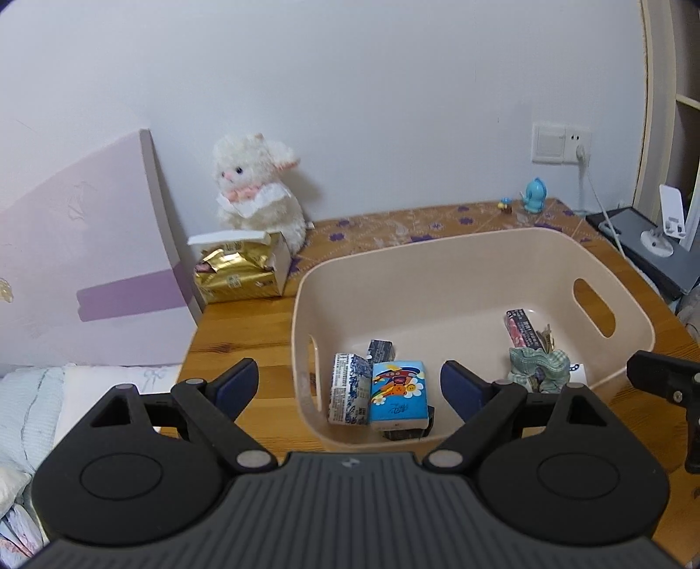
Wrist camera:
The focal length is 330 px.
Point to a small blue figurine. 533,202
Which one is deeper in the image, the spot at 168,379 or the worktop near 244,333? My answer is the spot at 168,379.
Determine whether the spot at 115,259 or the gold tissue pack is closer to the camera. The gold tissue pack is closest.
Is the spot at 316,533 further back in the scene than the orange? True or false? I don't see any orange in this image.
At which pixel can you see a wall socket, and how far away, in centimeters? 560,144, 56.4 centimeters
